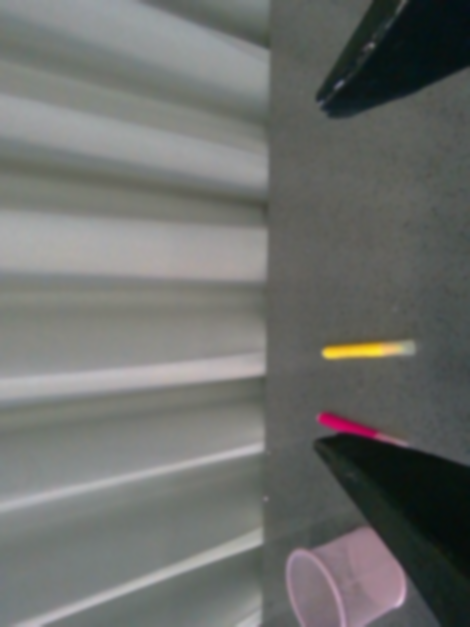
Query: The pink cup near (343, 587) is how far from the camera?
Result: 37.6 cm
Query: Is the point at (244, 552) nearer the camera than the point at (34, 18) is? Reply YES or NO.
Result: NO
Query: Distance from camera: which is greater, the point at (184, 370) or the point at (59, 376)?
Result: The point at (184, 370)
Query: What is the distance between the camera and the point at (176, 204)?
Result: 62.0 cm
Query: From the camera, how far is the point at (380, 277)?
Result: 44.2 cm
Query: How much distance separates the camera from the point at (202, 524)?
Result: 63.1 cm
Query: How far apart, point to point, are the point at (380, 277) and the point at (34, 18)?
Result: 52.8 cm
